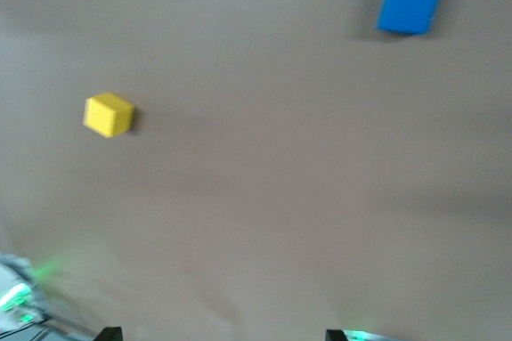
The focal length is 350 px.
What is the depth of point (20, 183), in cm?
77.0
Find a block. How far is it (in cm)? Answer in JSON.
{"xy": [109, 113], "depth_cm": 53.5}
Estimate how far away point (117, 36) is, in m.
0.53
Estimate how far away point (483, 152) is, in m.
0.44
